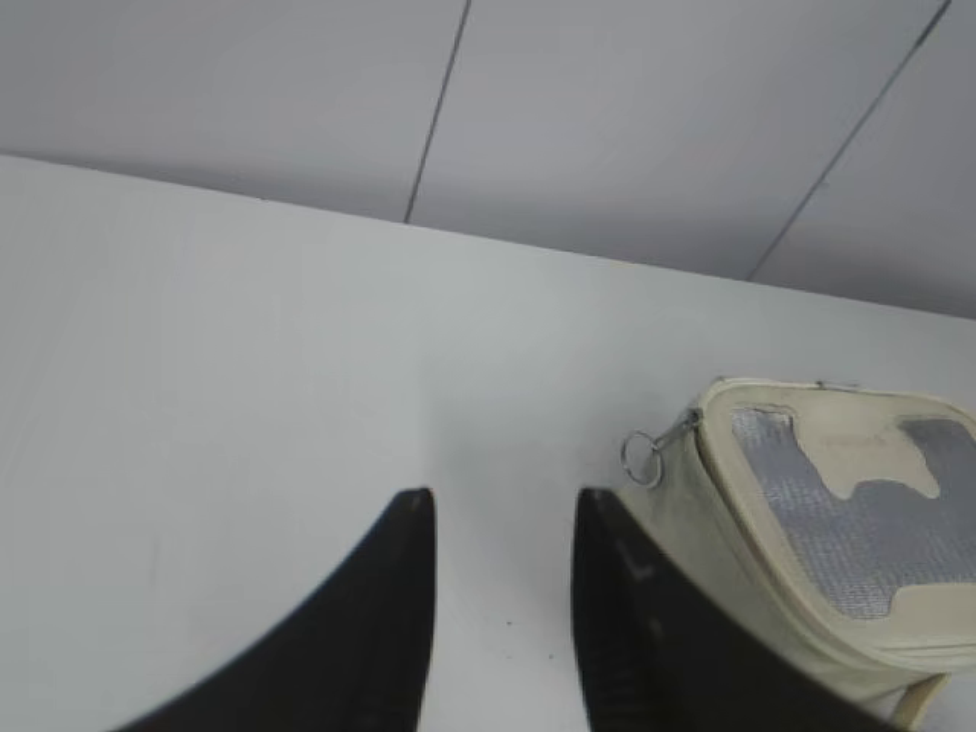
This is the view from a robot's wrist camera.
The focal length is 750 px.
Of two statements, 'the cream strap seen at column 912, row 705 is left of the centre' and 'the cream strap seen at column 912, row 705 is right of the centre', which is true, the first or the second?
The second
Compared with the spot now at the image centre, does the bag seen at column 815, row 504 slip out of the picture later or earlier when the camera turns right?
Later
